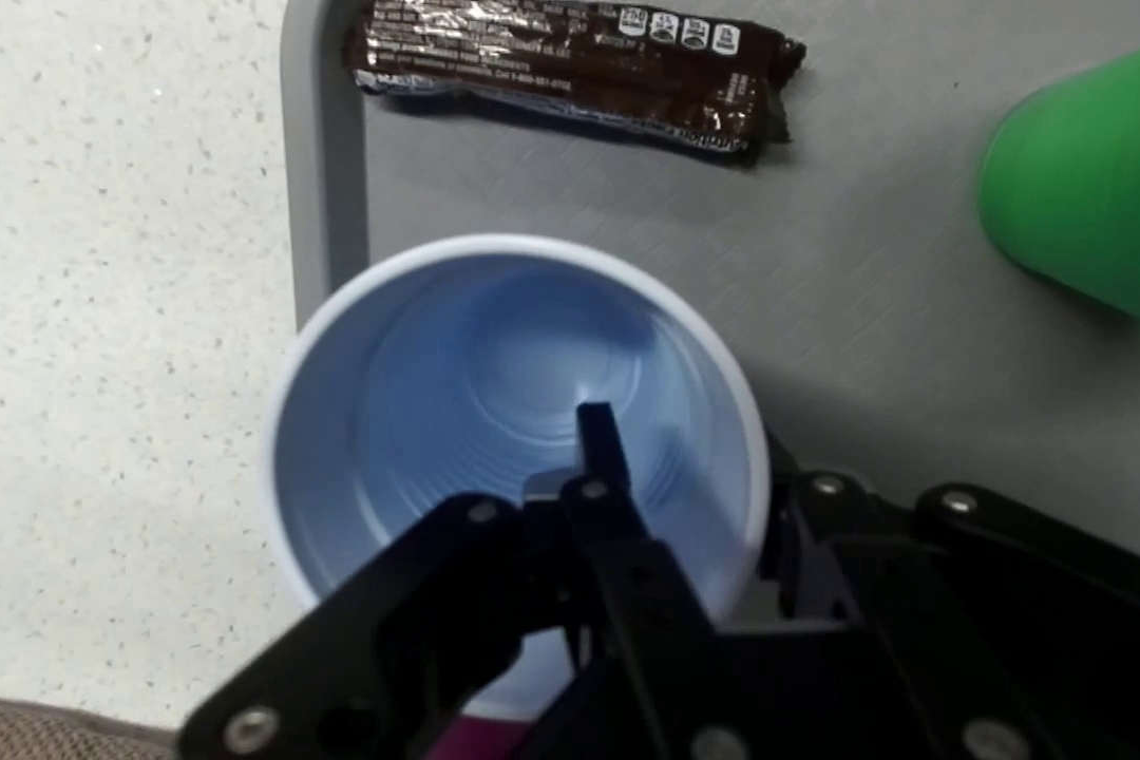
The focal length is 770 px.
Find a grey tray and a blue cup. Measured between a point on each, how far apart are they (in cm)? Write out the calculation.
Grey tray: at (941, 371), depth ≈ 24.4 cm
Blue cup: at (424, 425), depth ≈ 20.3 cm
Difference across the image ≈ 15.8 cm
Depth difference = 24.4 - 20.3 = 4.1 cm
Straight-line distance = sqrt(difference across the image^2 + depth difference^2) = sqrt(15.8^2 + 4.1^2) = 16.3 cm
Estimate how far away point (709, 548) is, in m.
0.156
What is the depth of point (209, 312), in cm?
25.3
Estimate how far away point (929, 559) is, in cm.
10.2
